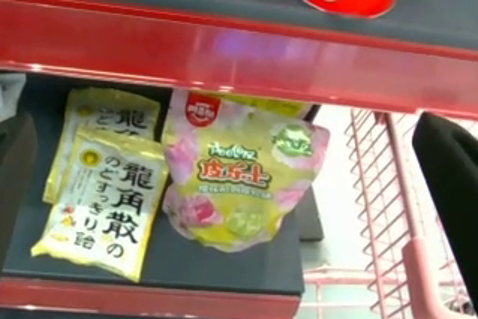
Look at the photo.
Find the yellow packet in the camera frame (x right, y down, z forward) and report its coordinates in m. (-0.103, 0.100, 0.593)
